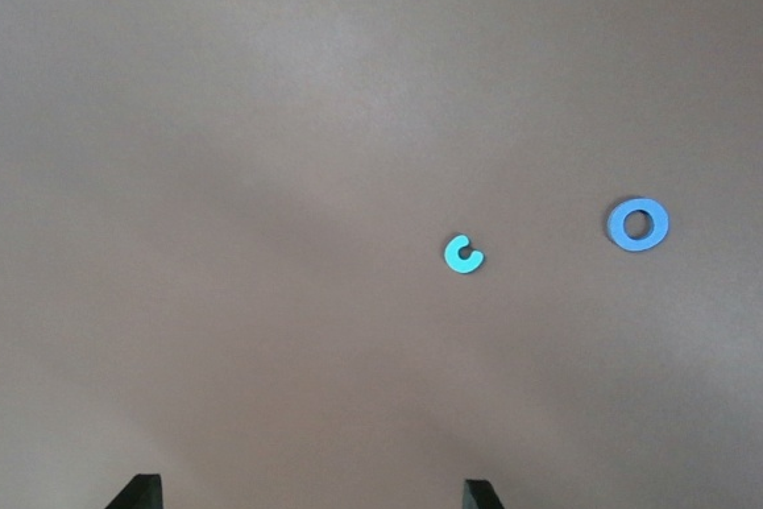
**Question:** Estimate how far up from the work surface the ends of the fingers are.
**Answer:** approximately 22.2 cm

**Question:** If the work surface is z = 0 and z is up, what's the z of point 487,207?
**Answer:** approximately 0.0 cm

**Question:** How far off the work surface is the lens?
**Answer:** approximately 36.3 cm

